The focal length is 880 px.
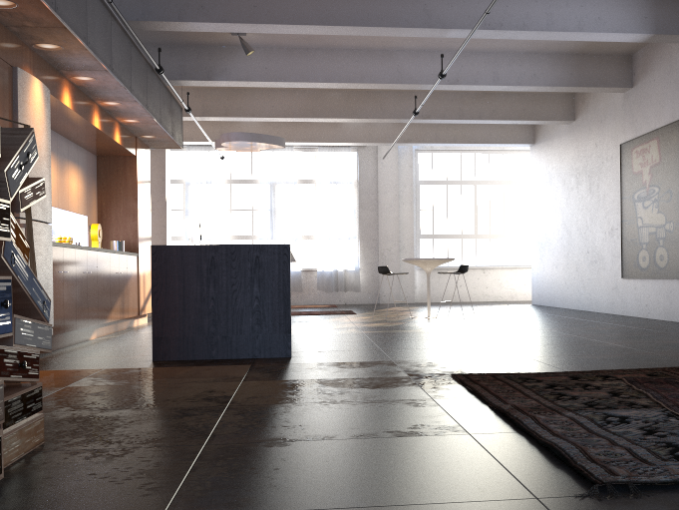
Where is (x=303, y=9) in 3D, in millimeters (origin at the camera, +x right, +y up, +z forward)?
(-389, 2716, 9957)

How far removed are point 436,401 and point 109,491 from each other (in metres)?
2.18

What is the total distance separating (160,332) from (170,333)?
9 cm

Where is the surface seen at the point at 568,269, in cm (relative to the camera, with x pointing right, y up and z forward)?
(433, -28, 1637)

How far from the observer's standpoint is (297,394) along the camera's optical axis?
5.14 metres

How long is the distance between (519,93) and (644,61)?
11.6 feet

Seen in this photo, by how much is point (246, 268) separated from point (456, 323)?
204 inches

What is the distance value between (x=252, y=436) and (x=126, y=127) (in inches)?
359

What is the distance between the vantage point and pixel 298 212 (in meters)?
21.3

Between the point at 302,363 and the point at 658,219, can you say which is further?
the point at 658,219

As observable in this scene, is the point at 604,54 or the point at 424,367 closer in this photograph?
the point at 424,367

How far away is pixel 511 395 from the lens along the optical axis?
4688mm

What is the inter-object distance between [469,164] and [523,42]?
30.8 ft

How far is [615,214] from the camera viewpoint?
1383 centimetres

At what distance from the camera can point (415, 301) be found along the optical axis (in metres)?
21.5

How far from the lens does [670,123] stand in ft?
38.2

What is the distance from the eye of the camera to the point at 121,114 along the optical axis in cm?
1128

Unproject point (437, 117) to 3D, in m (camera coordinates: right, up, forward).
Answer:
(1.76, 2.47, 15.85)

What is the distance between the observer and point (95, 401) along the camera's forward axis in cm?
508

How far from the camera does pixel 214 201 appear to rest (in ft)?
69.7

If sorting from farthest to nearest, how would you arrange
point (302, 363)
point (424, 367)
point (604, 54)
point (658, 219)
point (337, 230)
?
point (337, 230) > point (604, 54) > point (658, 219) > point (302, 363) > point (424, 367)

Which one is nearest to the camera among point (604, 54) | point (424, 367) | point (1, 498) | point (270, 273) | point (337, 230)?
point (1, 498)

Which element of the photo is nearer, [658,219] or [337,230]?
[658,219]
